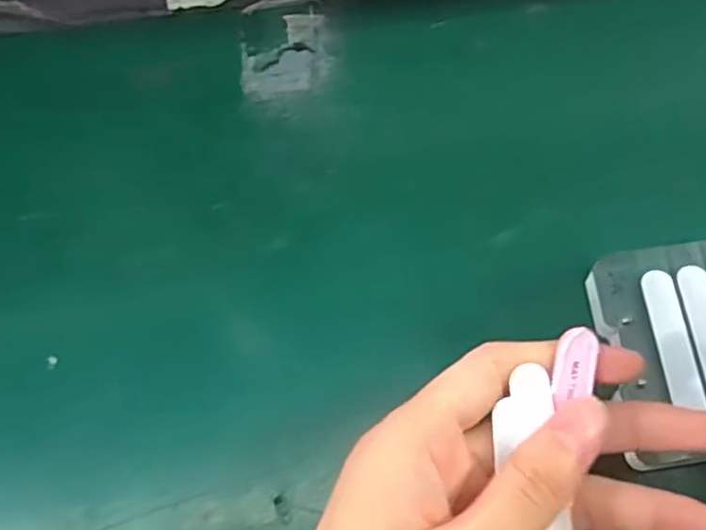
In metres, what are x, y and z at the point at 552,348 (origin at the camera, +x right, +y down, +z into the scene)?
(0.052, 0.022, 0.165)

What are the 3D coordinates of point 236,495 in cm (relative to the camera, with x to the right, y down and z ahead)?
(-3.4, 7.0, 20.7)

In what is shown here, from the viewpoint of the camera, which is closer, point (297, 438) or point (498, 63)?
point (297, 438)

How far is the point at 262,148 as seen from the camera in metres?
0.25

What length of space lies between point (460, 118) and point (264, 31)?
8.9cm

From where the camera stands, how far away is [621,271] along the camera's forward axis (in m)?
0.20

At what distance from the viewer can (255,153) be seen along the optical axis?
0.25 meters

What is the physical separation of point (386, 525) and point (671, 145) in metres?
0.17

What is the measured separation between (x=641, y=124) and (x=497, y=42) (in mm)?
67

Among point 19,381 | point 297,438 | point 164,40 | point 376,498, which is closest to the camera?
point 376,498

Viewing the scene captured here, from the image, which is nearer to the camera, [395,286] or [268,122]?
[395,286]

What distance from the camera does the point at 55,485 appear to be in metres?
0.22

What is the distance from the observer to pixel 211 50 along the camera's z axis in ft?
0.90

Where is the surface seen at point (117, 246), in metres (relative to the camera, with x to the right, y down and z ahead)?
(-0.079, -0.006, 0.245)

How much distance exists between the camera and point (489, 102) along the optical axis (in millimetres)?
245

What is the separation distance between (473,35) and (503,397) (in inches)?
6.31

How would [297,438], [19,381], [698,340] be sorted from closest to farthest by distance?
[698,340] < [297,438] < [19,381]

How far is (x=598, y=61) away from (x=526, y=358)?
5.58 inches

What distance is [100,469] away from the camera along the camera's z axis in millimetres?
219

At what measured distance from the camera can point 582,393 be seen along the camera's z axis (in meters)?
0.16

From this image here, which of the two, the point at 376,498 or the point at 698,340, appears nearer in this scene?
the point at 376,498

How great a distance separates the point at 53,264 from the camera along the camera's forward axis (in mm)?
248

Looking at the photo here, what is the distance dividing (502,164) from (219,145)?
10.4 cm
